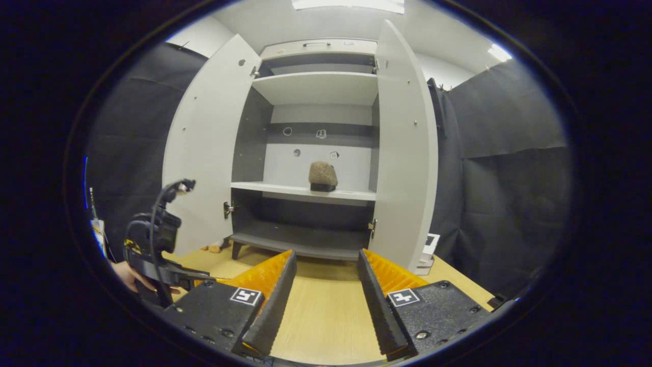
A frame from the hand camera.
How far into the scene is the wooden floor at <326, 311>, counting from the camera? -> About 30.0 centimetres.
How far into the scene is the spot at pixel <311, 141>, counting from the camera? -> About 70.4 centimetres.
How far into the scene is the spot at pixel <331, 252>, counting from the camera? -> About 45.0 centimetres.
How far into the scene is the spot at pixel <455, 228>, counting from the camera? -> About 85.9 centimetres.
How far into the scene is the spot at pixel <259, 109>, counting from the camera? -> About 58.4 centimetres.
